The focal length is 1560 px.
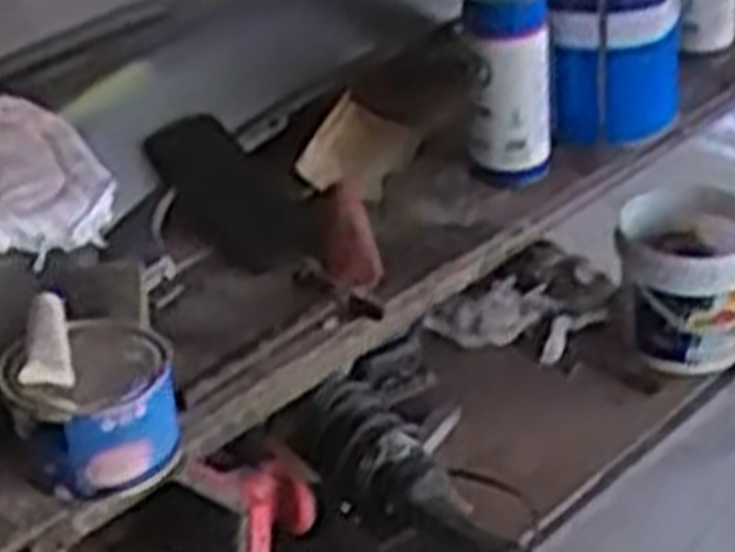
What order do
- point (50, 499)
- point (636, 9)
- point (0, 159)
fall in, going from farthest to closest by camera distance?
point (636, 9), point (0, 159), point (50, 499)

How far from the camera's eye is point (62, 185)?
1.407 meters

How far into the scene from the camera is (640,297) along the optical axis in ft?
6.993

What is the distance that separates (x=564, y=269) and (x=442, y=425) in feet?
1.566

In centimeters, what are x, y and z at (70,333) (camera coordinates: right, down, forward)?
(-23.8, 4.6, 126.9)

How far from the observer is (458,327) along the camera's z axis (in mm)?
2120

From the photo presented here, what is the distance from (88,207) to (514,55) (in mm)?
424

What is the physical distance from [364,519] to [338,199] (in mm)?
433

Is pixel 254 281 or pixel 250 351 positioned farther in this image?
pixel 254 281

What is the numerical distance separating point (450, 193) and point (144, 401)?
0.549 metres

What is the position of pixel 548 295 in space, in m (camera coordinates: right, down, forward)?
(0.268, 0.028, 2.300)

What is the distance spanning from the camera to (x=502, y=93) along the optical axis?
1.545 metres

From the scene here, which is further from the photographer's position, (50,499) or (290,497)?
(290,497)

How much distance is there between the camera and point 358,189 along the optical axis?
1.568m

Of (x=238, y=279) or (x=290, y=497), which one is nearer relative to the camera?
(x=238, y=279)

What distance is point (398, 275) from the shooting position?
1.464 meters

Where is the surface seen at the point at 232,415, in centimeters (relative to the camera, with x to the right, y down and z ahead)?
(-11.4, 11.7, 132.3)

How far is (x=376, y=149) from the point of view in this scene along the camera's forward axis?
1.608 metres

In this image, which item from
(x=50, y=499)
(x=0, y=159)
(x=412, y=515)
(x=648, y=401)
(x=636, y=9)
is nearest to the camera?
(x=50, y=499)

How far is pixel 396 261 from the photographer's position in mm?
1477

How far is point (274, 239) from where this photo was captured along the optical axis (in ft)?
4.988

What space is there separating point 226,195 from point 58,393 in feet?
1.325

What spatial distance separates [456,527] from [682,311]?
0.492 m
